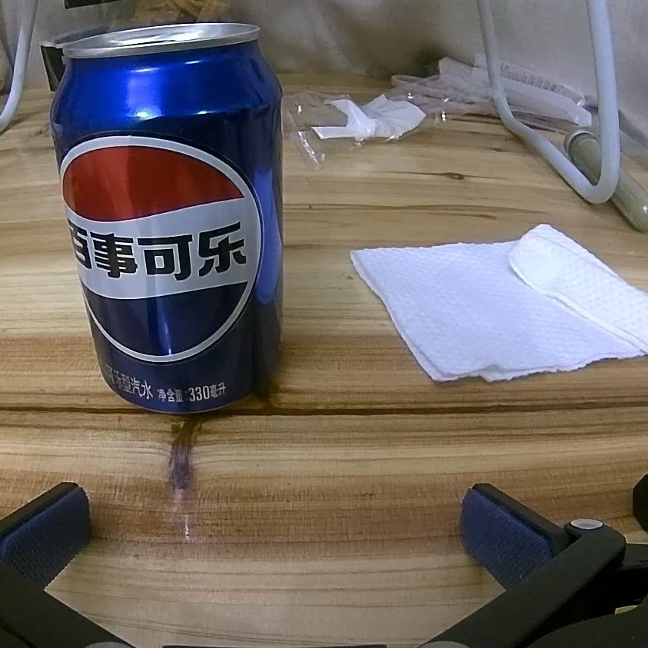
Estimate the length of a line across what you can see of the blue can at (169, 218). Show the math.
Physical size ≈ 5.9 cm
Edge pixels: (68, 219), (281, 217)
Apparent size = √((281 − 68)² + (219 − 217)²) = 213 px
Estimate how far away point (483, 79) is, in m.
0.508
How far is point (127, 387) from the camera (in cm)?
17.5
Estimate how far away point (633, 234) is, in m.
0.307
